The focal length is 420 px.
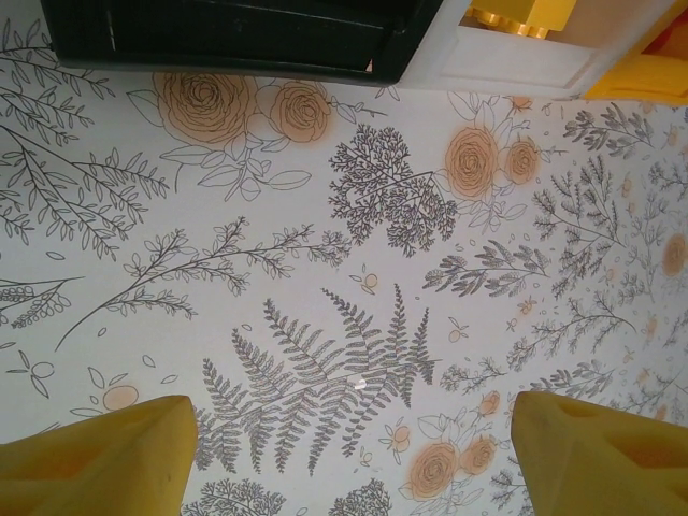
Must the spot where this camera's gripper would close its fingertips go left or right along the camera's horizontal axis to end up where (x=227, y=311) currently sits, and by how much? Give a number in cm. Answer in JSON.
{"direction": "left", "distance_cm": 5.6}

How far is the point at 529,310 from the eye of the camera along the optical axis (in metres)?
0.287

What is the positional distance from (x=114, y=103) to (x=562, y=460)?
176 mm

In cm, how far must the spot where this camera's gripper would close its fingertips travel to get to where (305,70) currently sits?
11.4

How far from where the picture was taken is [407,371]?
0.802ft

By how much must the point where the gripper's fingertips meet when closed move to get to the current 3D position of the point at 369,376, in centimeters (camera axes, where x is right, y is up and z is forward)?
(1.0, -3.1, 13.8)

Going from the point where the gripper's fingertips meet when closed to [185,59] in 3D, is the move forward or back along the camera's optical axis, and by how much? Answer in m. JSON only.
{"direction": "forward", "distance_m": 0.032}

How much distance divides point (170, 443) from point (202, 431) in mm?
122

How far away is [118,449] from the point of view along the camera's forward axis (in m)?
0.067

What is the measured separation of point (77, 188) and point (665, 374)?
1.629ft

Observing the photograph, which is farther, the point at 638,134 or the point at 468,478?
the point at 638,134

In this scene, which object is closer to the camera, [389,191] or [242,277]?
[242,277]

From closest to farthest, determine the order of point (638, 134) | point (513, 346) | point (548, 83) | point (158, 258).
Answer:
point (158, 258), point (548, 83), point (513, 346), point (638, 134)

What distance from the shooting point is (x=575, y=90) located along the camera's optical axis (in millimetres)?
217

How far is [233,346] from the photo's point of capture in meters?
0.192

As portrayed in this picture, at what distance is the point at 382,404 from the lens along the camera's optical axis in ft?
0.785

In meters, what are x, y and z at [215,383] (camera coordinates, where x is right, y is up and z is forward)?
(-0.060, -0.057, 0.191)

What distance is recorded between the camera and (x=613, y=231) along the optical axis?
0.319m

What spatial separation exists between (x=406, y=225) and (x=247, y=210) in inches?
3.42

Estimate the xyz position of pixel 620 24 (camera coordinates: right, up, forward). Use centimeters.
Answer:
(13.3, 11.5, 20.3)

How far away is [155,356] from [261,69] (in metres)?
0.123

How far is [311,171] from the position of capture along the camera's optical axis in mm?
195

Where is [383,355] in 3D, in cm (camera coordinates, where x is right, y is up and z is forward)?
(2.0, -5.4, 23.4)

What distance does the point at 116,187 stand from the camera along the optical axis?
0.522 ft

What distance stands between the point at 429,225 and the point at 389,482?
15.7 cm

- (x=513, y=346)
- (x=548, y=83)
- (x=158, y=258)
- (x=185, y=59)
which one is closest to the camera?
(x=185, y=59)

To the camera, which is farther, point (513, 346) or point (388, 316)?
point (513, 346)
